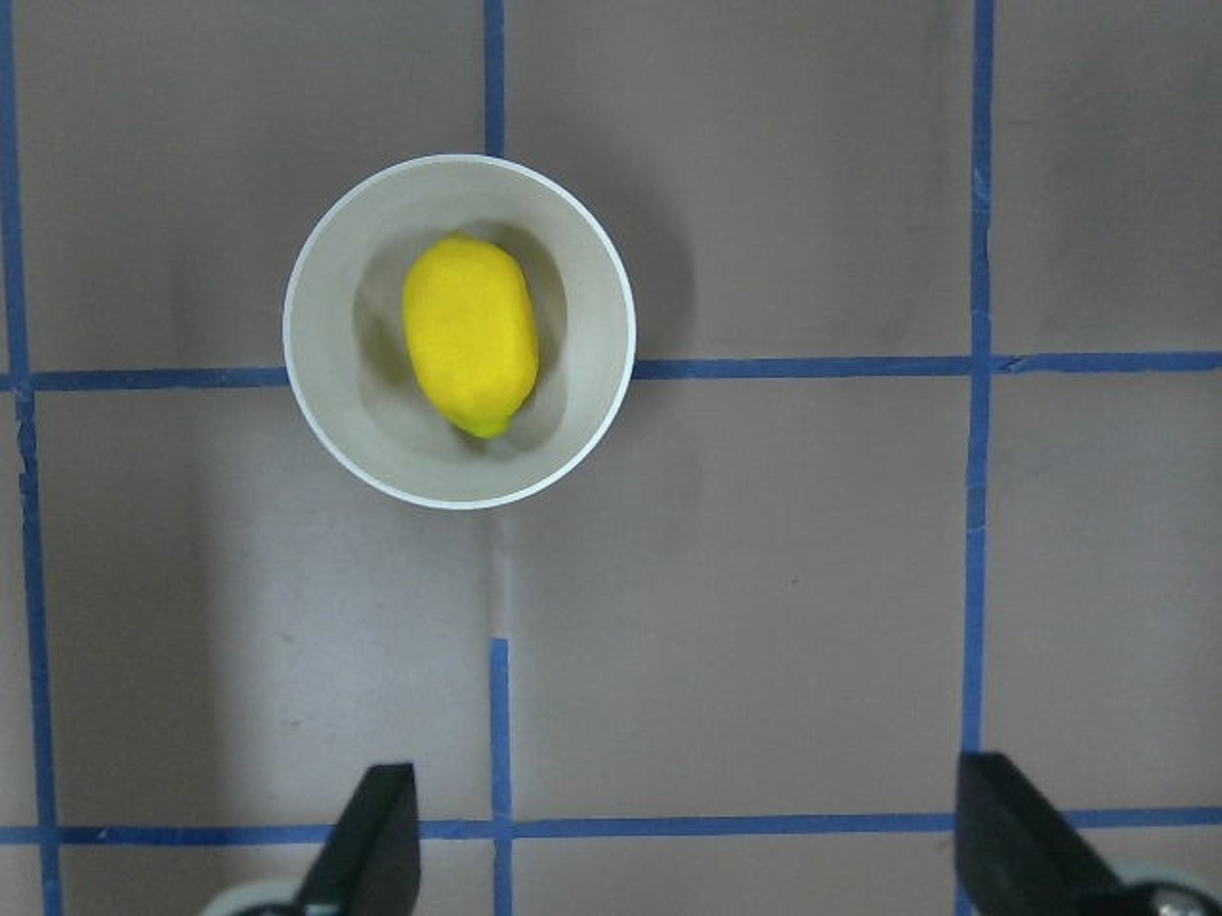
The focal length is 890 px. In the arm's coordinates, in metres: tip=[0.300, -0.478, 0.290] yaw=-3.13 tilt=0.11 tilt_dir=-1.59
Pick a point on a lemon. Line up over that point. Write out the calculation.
Lemon: pixel (468, 315)
Spot straight below the gripper: (638, 567)
Error right in the picture ≈ -0.075 m
Error up in the picture ≈ 0.121 m
Picture right, in the arm's axes = (cos(yaw), sin(yaw)) = (cos(-3.13), sin(-3.13)) = (-1.000, -0.012)
Picture up, in the arm's axes = (-sin(yaw), cos(yaw)) = (0.012, -1.000)
Move = error right × picture right + error up × picture up = -0.075 × (-1.000, -0.012) + 0.121 × (0.012, -1.000) = (0.076, -0.120) m
Goal = tip + move = (0.300, -0.478) + (0.076, -0.120) = (0.376, -0.598) m
Distance to move = √(0.076² + (-0.120)²) = 0.142 m
Already lined up (within 0.02 m)? 0.142 ≥ 0.02, so no
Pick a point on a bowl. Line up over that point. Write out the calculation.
Bowl: pixel (358, 395)
Spot straight below the gripper: (638, 567)
Error right in the picture ≈ -0.132 m
Error up in the picture ≈ 0.089 m
Picture right, in the arm's axes = (cos(yaw), sin(yaw)) = (cos(-3.13), sin(-3.13)) = (-1.000, -0.012)
Picture up, in the arm's axes = (-sin(yaw), cos(yaw)) = (0.012, -1.000)
Move = error right × picture right + error up × picture up = -0.132 × (-1.000, -0.012) + 0.089 × (0.012, -1.000) = (0.133, -0.087) m
Goal = tip + move = (0.300, -0.478) + (0.133, -0.087) = (0.433, -0.565) m
Distance to move = √(0.133² + (-0.087)²) = 0.159 m
Already lined up (within 0.02 m)? 0.159 ≥ 0.02, so no
